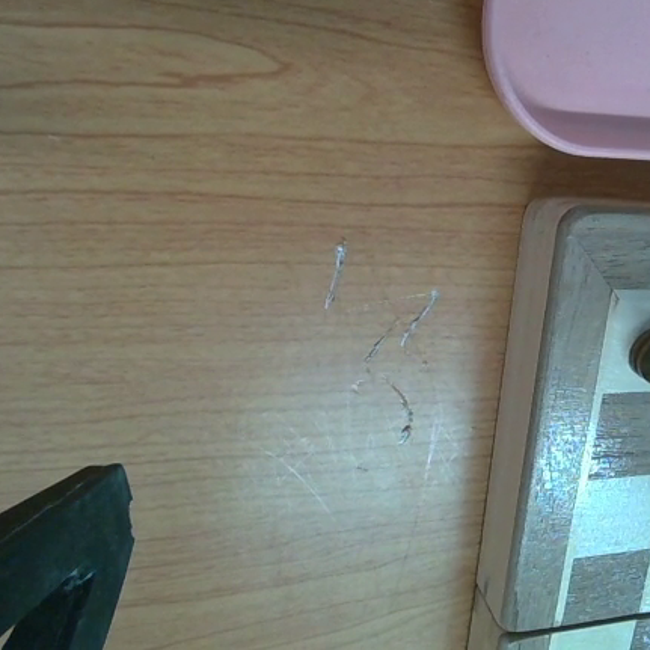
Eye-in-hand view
Q: need to line up on the pink tray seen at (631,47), how much each way
(Unit: centimetres) Roughly is fine.
A: 7 to the right and 6 up
Q: Please estimate how far the pink tray lies ahead of the gripper tips along its pointing axis. (Unit: centimetres) Roughly is fine. Just the number.
A: 12
